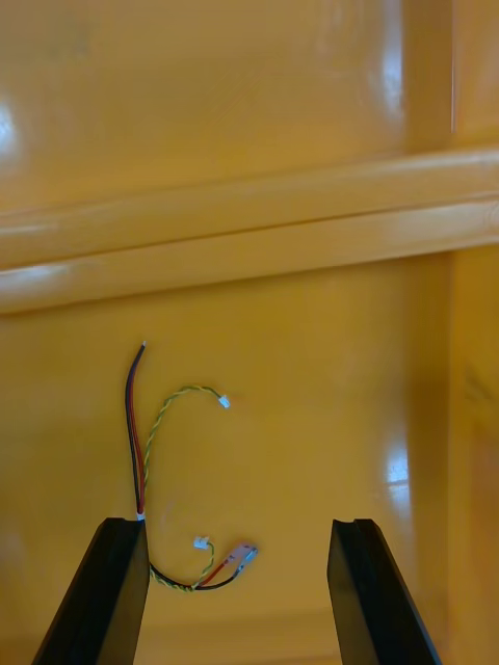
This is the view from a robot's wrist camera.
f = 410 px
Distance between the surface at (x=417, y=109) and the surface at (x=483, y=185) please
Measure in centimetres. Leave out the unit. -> 7.4
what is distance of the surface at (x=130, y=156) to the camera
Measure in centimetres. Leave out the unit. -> 18.4
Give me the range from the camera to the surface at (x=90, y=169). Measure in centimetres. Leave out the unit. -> 18.6
